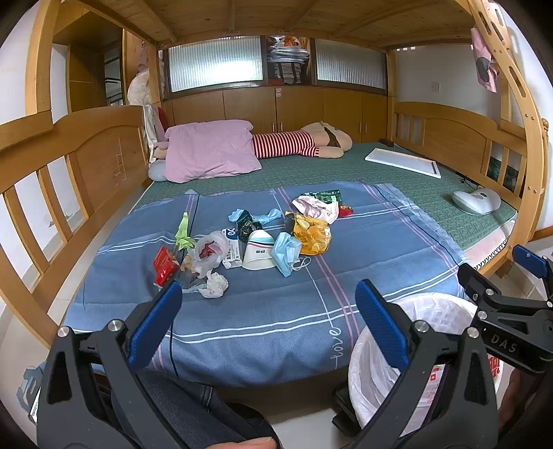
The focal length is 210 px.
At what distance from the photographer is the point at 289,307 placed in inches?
14.18

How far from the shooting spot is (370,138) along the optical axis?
1.631 metres

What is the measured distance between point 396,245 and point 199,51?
171.3 centimetres

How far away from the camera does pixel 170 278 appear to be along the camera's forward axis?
404mm

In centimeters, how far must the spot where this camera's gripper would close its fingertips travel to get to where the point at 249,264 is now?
32.0

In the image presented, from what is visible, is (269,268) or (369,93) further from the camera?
(369,93)

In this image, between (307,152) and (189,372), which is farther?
(307,152)

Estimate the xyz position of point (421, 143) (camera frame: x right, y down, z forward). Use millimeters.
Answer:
(1194, -612, 1243)

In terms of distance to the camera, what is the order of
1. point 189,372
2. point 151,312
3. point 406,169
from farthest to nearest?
point 406,169
point 189,372
point 151,312

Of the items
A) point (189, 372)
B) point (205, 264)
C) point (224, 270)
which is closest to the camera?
point (189, 372)

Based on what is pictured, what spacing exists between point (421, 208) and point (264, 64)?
144.4 centimetres

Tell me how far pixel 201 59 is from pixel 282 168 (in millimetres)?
1103

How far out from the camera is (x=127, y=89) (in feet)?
3.675

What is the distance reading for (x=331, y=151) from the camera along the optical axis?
1.184 m

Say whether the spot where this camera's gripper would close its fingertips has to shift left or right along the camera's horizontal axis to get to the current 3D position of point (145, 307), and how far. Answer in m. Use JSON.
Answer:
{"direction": "left", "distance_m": 0.052}

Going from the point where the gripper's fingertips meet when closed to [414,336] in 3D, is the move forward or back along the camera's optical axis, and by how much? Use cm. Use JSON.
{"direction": "back", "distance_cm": 7.3}

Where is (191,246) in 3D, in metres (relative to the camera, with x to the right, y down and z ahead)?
(-0.191, 0.059, 0.505)

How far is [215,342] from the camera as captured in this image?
305 mm

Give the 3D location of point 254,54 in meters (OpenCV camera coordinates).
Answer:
(-0.099, -1.266, 1.229)

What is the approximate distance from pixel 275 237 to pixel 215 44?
5.056 feet

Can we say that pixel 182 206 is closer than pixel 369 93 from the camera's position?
Yes

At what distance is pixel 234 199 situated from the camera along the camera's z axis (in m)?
0.759

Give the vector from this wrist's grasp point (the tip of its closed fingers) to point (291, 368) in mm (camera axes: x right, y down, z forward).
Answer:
(41, 210, 163)

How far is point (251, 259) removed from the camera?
1.433 feet

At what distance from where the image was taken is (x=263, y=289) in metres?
0.404

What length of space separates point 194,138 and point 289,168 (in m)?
0.537

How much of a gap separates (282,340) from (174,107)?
1577 mm
